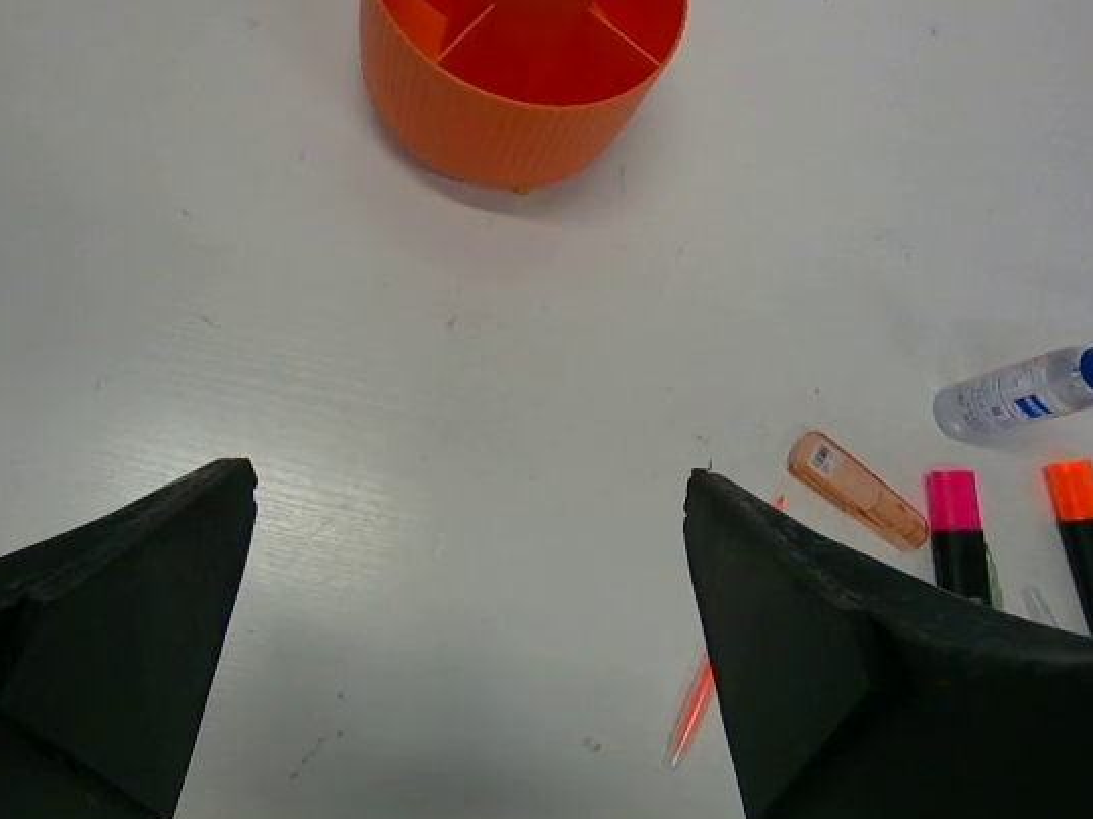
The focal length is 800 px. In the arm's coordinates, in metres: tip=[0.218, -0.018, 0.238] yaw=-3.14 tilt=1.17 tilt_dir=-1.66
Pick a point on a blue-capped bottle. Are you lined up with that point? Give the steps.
Blue-capped bottle: pixel (1061, 382)
Where the gripper would land if it went straight down: (370, 565)
Offset right in the image: about 0.314 m
Offset up in the image: about 0.087 m
Image right, in the arm's axes = (cos(yaw), sin(yaw)) = (cos(-3.14), sin(-3.14)) = (-1.000, -0.002)
Image up, in the arm's axes = (-sin(yaw), cos(yaw)) = (0.002, -1.000)
Move = offset right * image right + offset up * image up = 0.314 * (-1.000, -0.002) + 0.087 * (0.002, -1.000) = (-0.314, -0.088) m
Goal = tip + move = (0.218, -0.018) + (-0.314, -0.088) = (-0.096, -0.106) m
Length of the move = sqrt((-0.314)^2 + (-0.088)^2) = 0.326 m
Lined up (within 0.02 m)? 0.326 >= 0.02, so no
